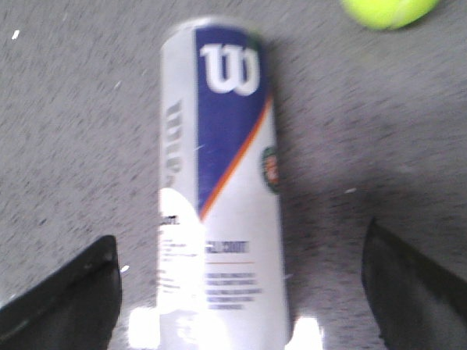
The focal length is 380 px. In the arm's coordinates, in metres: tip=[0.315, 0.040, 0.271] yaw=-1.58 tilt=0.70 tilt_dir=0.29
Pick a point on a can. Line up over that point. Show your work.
Can: at (222, 301)
Going straight down, the gripper lands at: (298, 266)
Gap right in the picture ~ -0.035 m
Gap up in the picture ~ -0.017 m
Picture right, in the arm's axes = (cos(yaw), sin(yaw)) = (cos(-1.58), sin(-1.58)) = (-0.009, -1.000)
Picture up, in the arm's axes = (-sin(yaw), cos(yaw)) = (1.000, -0.009)
Move = gap right * picture right + gap up * picture up = -0.035 * (-0.009, -1.000) + (-0.017) * (1.000, -0.009) = (-0.017, 0.035) m
New position = tip + move = (0.315, 0.040) + (-0.017, 0.035) = (0.298, 0.075) m
Length of the move = sqrt((-0.017)**2 + 0.035**2) = 0.039 m
Lined up before moving (within 0.02 m)? 0.039 >= 0.02, so no
